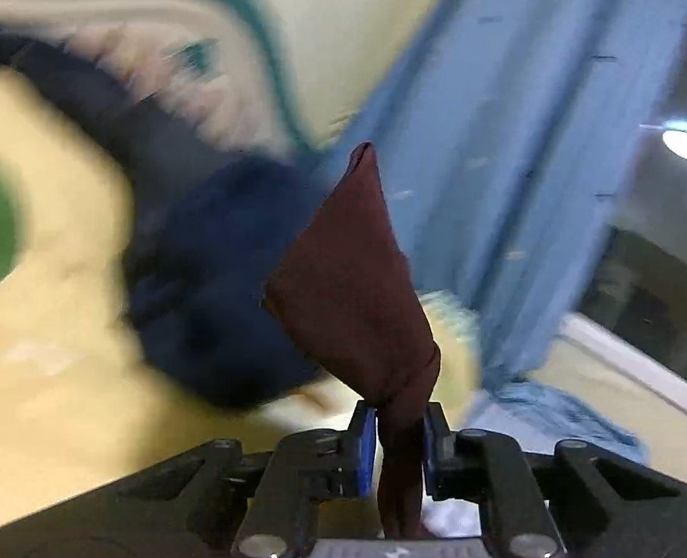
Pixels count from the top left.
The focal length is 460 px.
<question>camera distance: point (433,31) less than point (180,78)? Reply YES or NO.</question>
<answer>NO.</answer>
<question>is point (301,82) further away than 58 centimeters from cam
Reply YES or NO.</question>
<answer>YES.</answer>
<question>How far is point (301,82) located from point (539,116) (cm)? Digits only.</question>
<answer>70</answer>
<question>If I drew a straight line from point (180,78) to point (433,31), how long would it be (cm)? Digits only.</question>
<answer>93</answer>
<question>How distant is point (449,219) from point (657,242) (cm)? Digits only.</question>
<answer>73</answer>
<question>How far away does point (449,219) sit from the point where this was shot (cm)? Digits only.</question>
<answer>135</answer>
